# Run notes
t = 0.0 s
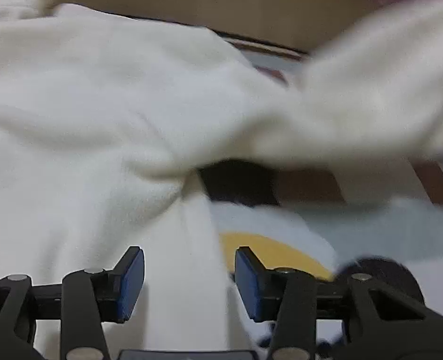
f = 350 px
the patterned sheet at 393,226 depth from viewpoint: 30 centimetres.
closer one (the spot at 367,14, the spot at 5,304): The spot at 5,304.
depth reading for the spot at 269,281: 11 centimetres.
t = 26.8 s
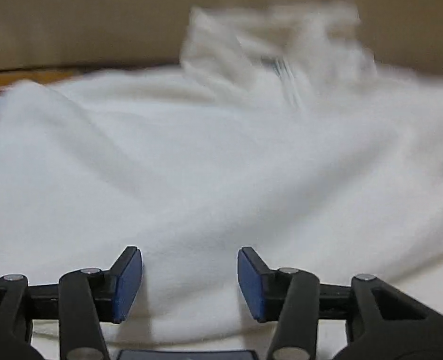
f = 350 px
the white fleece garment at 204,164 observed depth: 25 centimetres.
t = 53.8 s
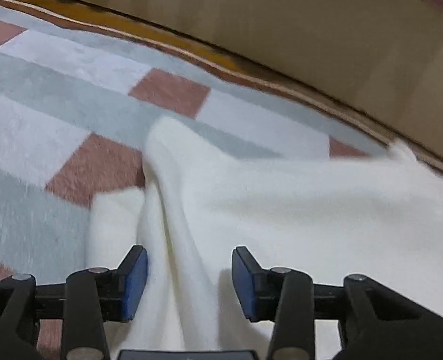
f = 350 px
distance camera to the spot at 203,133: 31 centimetres.
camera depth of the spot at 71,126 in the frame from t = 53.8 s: 27 centimetres.
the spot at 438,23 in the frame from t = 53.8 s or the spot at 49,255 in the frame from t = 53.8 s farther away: The spot at 438,23 in the frame from t = 53.8 s.
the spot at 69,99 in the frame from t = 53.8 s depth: 29 centimetres.
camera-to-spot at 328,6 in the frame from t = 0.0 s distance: 44 centimetres.
